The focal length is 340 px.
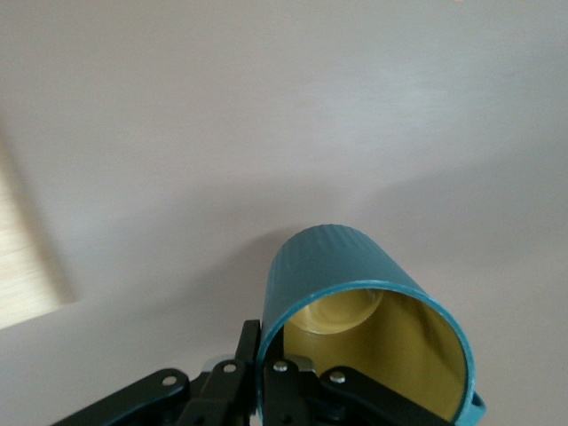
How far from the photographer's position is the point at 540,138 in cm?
28.8

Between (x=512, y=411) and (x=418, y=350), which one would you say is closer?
(x=418, y=350)

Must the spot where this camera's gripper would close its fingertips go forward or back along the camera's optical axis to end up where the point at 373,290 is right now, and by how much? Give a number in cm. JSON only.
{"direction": "forward", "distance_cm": 4.8}

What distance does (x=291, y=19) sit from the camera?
28.0 centimetres

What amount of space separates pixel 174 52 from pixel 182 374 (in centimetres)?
26.2

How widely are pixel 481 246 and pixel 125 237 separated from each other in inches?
12.53

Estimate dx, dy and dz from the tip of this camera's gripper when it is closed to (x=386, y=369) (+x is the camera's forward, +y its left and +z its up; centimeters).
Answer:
(1.5, -6.3, -2.2)

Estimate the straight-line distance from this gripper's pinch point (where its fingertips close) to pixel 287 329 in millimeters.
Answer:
45

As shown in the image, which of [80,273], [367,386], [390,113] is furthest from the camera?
[80,273]

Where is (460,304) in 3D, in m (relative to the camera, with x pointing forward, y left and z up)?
(0.310, -0.158, -0.082)

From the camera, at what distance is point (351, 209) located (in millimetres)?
300

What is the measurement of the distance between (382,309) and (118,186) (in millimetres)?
243

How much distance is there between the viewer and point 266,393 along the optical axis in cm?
10.1

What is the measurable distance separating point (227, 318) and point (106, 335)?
0.118 m

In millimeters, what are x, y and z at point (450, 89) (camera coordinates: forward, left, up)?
(284, -137, 104)

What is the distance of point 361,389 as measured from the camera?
0.103 meters

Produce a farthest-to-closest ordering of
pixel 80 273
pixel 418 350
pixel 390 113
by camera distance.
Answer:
pixel 80 273 > pixel 390 113 > pixel 418 350

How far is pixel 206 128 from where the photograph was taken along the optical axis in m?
0.294

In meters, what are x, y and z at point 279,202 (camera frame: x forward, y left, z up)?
(0.301, 0.006, 0.010)

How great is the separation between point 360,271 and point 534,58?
0.902 ft

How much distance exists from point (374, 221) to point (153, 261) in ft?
0.662

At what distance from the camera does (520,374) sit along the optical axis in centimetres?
31.8

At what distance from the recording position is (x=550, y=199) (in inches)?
11.61

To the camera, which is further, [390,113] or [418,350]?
[390,113]

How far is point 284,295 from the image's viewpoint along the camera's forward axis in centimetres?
13.2

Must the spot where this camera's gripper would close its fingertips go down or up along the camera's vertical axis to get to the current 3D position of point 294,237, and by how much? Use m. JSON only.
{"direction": "up", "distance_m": 0.046}

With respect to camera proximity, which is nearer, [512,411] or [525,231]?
[525,231]
